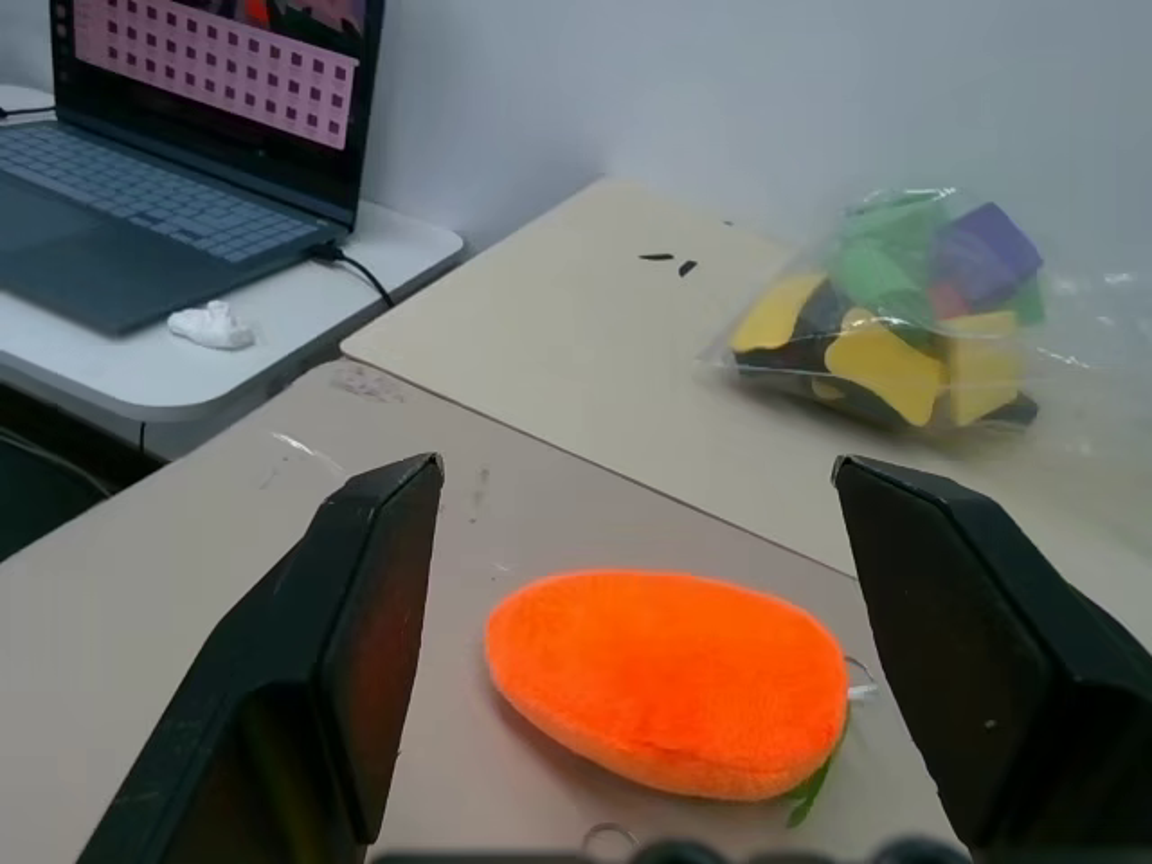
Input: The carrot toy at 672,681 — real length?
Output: around 9.6 centimetres
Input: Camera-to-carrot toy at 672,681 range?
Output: around 17.5 centimetres
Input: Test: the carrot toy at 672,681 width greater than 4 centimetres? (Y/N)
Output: Y
